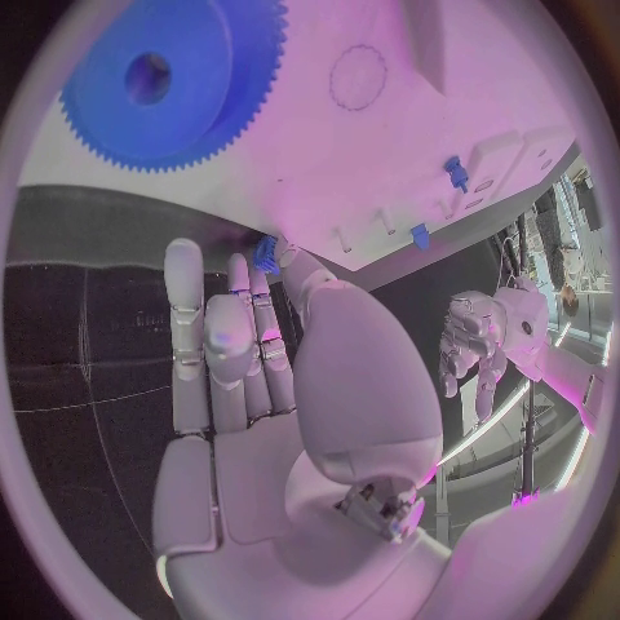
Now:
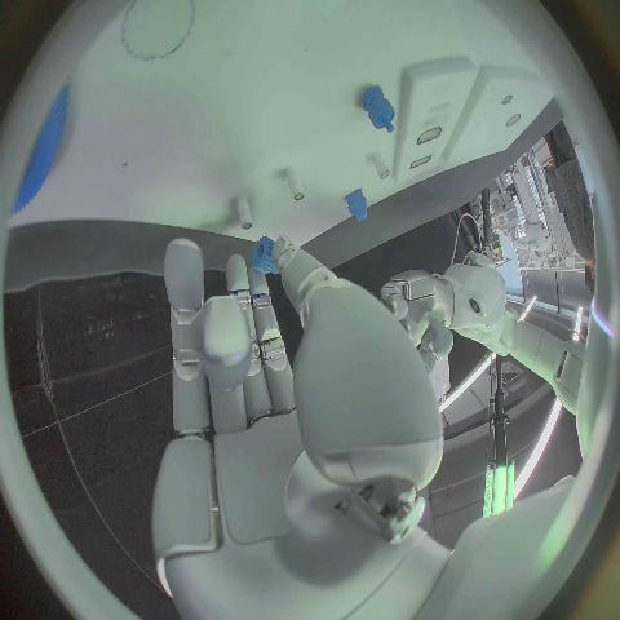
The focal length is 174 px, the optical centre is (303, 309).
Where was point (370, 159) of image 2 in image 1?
[437, 202]
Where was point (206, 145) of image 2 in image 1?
[342, 184]
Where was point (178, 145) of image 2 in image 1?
[325, 180]
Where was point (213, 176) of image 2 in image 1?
[334, 207]
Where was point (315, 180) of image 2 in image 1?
[397, 217]
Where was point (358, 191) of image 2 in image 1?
[422, 225]
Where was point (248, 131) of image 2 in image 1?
[372, 180]
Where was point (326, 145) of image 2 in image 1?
[413, 193]
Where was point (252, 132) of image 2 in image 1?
[373, 182]
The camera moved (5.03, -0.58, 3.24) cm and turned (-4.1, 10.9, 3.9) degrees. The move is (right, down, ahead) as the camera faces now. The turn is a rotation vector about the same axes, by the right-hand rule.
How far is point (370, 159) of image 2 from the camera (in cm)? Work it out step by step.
Match in image 1: (437, 202)
Lens distortion: too large to triangulate
Depth ≈ 12.4 cm
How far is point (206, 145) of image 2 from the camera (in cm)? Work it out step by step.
Match in image 1: (342, 184)
Lens distortion: too large to triangulate
Depth ≈ 6.4 cm
